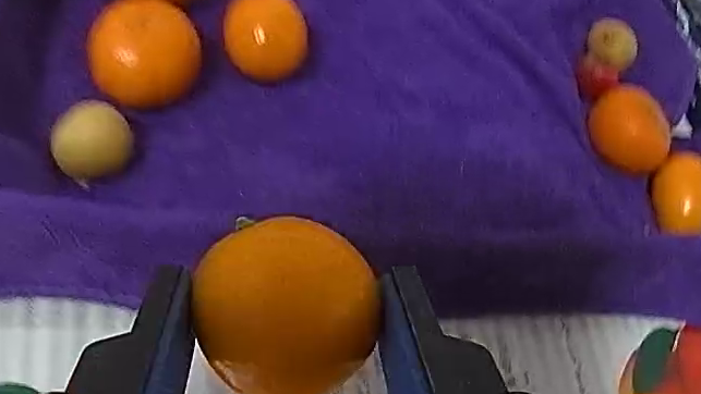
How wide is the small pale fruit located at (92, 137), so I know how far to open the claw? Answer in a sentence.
Measured across, the small pale fruit located at (92, 137) comes to 26 millimeters.
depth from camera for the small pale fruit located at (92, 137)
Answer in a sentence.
In this image, the depth of the small pale fruit located at (92, 137) is roughly 203 millimeters.
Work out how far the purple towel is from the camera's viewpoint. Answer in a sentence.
Looking through the camera, the purple towel is about 268 millimeters away.
